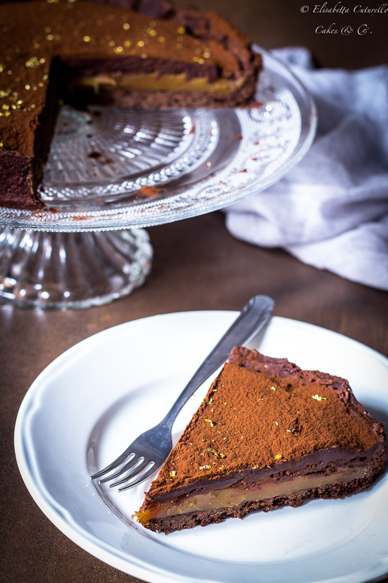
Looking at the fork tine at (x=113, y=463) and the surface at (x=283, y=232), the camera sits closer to the fork tine at (x=113, y=463).
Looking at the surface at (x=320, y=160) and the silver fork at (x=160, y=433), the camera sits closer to the silver fork at (x=160, y=433).
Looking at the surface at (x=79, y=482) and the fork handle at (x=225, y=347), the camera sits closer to the surface at (x=79, y=482).
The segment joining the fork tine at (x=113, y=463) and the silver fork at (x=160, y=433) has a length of 3.2 cm.
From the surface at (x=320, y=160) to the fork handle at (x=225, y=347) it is 19.8 cm.
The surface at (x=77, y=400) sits 43.6 cm from the camera.
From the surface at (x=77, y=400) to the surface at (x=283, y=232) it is 21.5 cm.
